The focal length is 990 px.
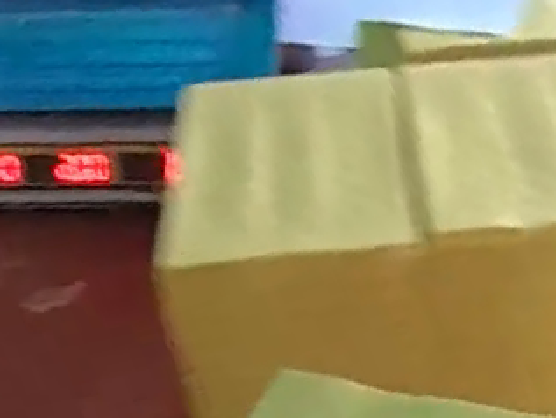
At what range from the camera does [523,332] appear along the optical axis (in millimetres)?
468

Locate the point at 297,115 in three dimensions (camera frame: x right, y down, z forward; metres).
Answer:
(0.010, -0.049, 0.517)

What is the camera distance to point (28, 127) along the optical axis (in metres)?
0.765

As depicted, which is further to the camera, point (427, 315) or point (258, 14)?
point (258, 14)

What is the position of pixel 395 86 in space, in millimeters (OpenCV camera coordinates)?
(64, -66, 537)

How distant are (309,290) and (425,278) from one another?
0.172ft

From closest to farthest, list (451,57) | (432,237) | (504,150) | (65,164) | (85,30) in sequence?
1. (432,237)
2. (504,150)
3. (451,57)
4. (65,164)
5. (85,30)

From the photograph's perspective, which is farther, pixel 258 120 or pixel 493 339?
pixel 258 120

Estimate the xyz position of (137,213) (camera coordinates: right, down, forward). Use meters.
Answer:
(-0.111, 0.004, 0.787)

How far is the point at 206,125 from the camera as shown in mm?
544

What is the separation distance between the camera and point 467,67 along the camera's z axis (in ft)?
1.801

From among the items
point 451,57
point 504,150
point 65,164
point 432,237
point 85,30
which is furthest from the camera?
point 85,30

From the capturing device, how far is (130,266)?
749mm

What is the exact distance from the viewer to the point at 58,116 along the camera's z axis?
75.7cm

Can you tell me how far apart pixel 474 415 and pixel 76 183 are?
0.529 metres

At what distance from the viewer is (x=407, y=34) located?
58.7 cm

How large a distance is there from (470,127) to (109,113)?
341 mm

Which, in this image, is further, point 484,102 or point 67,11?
point 67,11

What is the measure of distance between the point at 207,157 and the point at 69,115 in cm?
26.7

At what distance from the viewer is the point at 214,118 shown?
1.798ft

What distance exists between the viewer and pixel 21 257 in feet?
2.547

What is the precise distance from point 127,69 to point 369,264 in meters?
0.431

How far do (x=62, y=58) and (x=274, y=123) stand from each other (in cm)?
36.4
